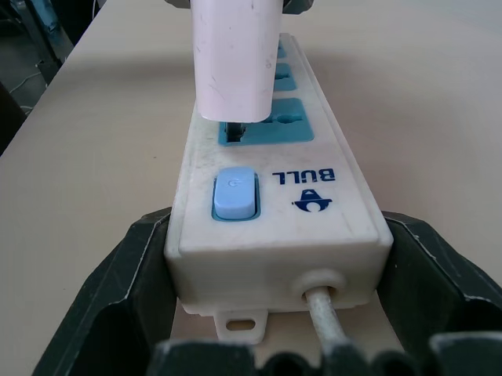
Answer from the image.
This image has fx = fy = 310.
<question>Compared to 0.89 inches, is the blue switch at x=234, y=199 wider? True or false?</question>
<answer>false</answer>
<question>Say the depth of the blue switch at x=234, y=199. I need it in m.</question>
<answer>About 0.08 metres from the camera.</answer>
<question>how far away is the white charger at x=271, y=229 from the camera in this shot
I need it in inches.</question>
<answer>I'd say 3 inches.</answer>
